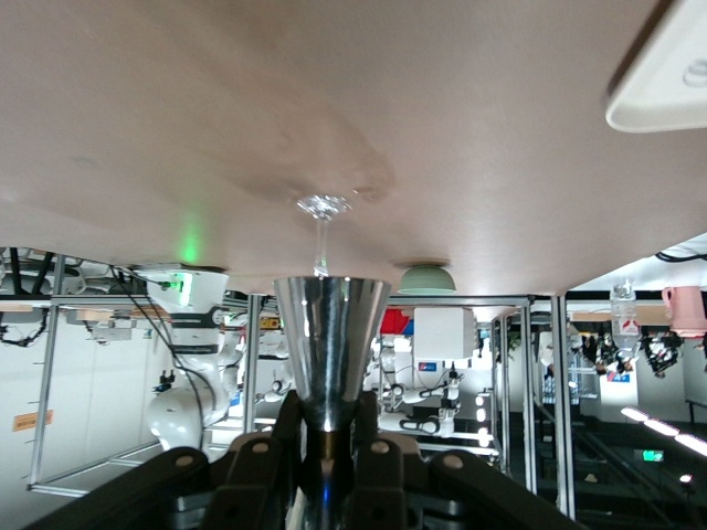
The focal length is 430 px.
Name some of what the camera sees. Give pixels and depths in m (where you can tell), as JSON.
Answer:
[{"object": "steel cup", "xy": [329, 342], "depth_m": 0.139}, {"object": "glass", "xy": [323, 226]}]

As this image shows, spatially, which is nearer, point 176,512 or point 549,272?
point 176,512

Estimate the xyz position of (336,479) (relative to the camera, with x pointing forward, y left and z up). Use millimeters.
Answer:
(140, 7, -69)

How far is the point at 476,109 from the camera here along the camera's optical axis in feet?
0.956

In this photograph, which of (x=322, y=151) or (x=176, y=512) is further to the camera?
(x=322, y=151)

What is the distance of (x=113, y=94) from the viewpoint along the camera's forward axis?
0.280 m

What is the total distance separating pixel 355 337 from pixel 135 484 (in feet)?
0.235

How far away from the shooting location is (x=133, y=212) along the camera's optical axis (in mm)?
564

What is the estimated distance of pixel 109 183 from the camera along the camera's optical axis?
1.481 ft

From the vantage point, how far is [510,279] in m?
1.176

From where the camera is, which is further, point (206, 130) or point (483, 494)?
point (206, 130)

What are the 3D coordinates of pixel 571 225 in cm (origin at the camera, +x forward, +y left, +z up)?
(59.2, -29.8, 6.1)

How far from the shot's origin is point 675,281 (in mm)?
1199

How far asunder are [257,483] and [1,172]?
1.593 ft

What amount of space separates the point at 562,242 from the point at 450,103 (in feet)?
1.649

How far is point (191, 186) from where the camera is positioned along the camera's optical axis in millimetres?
456

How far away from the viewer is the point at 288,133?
1.088 feet

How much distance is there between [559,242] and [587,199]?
0.783 feet
